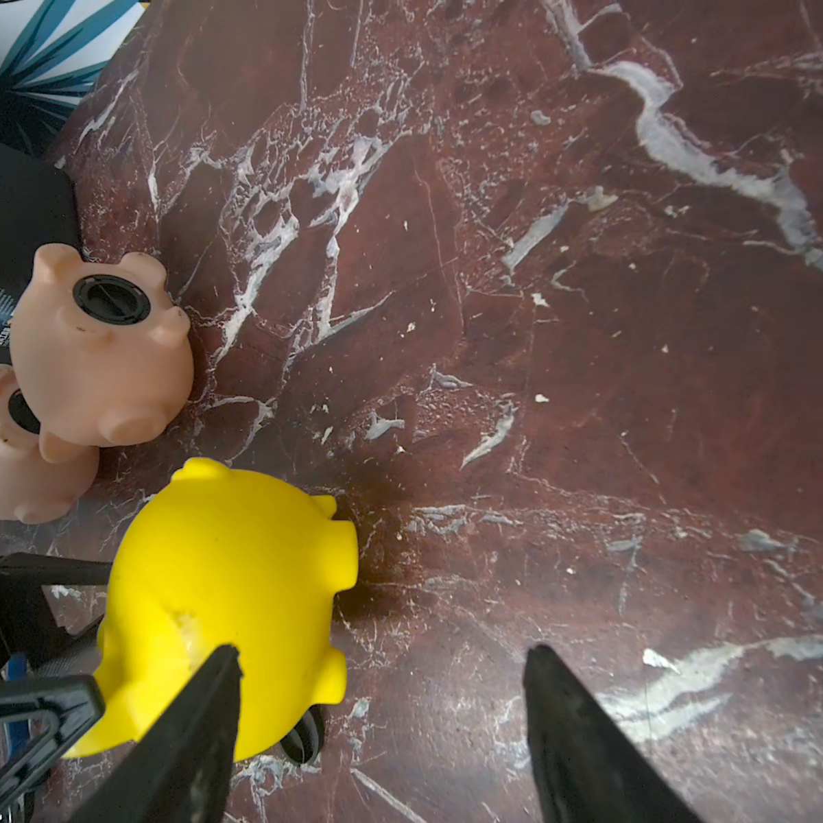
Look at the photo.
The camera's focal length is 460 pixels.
Distance of the pink piggy bank at (7, 484) from the gripper fingertips? Measure in centimetres.

38.5 cm.

Distance of the yellow piggy bank at (236, 558) from the gripper fingertips? Measure in centimetres.

10.0 cm.

